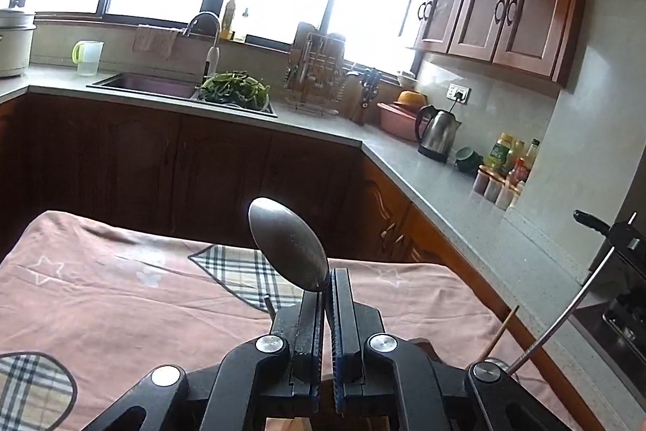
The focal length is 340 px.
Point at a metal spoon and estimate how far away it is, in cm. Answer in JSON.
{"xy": [282, 235], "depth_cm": 10.4}
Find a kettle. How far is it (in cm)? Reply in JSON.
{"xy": [437, 139], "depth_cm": 144.4}
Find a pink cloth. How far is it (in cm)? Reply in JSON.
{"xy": [110, 301], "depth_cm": 34.9}
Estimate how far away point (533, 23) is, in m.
0.851
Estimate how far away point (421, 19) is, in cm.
151.3
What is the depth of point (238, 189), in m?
1.320
